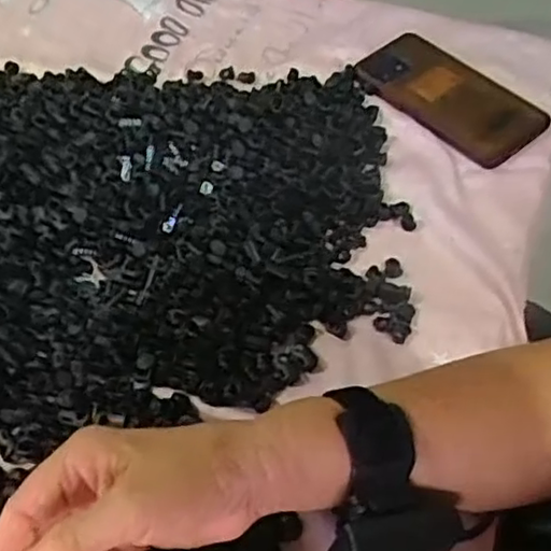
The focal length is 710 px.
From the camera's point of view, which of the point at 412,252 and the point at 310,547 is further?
the point at 412,252

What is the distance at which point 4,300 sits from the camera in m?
0.500

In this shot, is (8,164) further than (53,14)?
No

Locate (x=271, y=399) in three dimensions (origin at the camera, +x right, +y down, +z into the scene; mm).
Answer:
(-2, 79, 453)

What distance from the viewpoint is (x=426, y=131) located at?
22.87 inches

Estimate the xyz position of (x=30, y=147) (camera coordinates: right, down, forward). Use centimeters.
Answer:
(-18.6, -9.7, 54.7)

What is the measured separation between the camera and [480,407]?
375 millimetres

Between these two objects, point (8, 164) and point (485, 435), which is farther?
point (8, 164)

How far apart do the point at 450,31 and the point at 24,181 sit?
393mm

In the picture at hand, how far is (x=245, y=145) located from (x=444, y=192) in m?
0.155

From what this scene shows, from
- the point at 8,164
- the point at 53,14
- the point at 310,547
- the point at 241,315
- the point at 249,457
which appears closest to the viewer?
the point at 249,457

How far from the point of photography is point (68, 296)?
50.2cm

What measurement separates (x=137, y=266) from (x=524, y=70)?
388mm

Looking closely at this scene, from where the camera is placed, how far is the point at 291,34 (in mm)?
676

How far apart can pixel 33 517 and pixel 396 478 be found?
17.6 cm

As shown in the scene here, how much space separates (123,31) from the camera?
0.699 meters

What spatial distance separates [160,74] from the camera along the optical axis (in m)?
0.654

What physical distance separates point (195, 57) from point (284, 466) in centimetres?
43.4

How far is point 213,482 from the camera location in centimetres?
32.7

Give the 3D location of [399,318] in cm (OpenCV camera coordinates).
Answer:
(8.4, 2.9, 47.7)

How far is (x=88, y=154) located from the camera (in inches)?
21.31

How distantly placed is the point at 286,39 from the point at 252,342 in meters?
0.337

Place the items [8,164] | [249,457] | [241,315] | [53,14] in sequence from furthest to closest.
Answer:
[53,14] → [8,164] → [241,315] → [249,457]
